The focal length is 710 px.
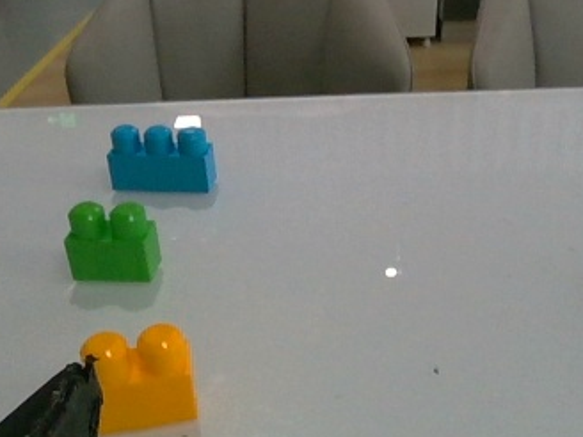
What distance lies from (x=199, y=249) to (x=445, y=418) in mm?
257

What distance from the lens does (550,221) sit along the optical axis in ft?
2.01

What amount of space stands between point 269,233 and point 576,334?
261 mm

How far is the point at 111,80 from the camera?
3.295ft

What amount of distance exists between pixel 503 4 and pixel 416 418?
2.428ft

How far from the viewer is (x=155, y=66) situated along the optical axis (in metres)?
1.06

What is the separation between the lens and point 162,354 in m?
0.41

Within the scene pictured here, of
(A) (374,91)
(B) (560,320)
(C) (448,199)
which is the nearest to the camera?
(B) (560,320)

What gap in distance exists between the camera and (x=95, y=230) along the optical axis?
538 millimetres

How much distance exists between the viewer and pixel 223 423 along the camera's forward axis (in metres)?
0.43

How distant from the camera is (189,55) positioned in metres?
1.07

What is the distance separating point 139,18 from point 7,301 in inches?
23.81

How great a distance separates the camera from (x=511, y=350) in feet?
1.55

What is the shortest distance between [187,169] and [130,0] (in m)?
0.47

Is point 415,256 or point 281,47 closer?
point 415,256

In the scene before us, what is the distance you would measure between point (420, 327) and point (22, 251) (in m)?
0.34

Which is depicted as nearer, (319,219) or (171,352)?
(171,352)

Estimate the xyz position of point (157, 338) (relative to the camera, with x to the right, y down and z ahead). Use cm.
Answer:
(-7.7, 6.9, 41.1)

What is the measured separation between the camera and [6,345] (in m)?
0.50

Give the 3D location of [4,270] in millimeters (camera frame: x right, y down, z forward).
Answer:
(-235, 43, 584)

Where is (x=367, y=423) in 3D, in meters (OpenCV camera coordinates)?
(0.045, 0.122, 0.424)

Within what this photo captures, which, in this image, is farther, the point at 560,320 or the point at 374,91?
the point at 374,91

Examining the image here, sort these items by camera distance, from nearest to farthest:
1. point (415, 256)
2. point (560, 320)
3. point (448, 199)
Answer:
point (560, 320)
point (415, 256)
point (448, 199)
